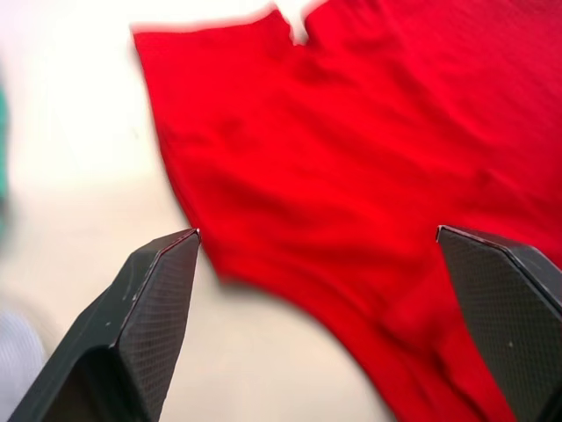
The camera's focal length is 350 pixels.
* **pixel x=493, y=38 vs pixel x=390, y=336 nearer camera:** Pixel x=390, y=336
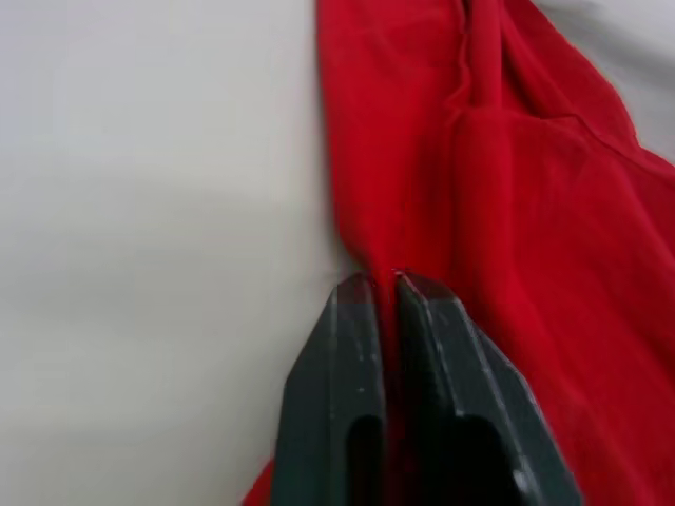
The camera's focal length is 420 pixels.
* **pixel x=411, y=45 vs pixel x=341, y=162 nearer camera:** Pixel x=341, y=162
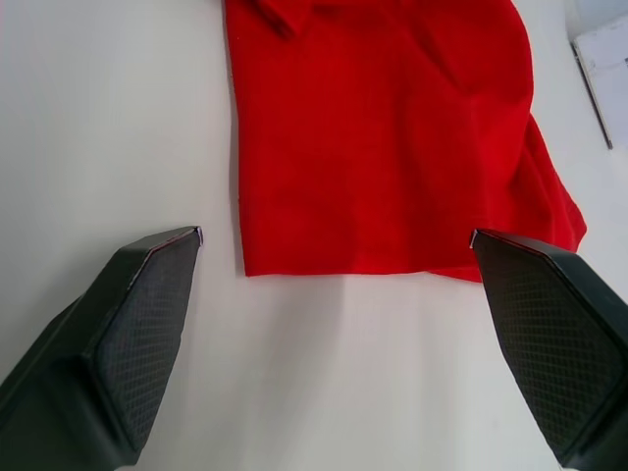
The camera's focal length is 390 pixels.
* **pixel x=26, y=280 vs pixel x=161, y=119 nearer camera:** Pixel x=26, y=280
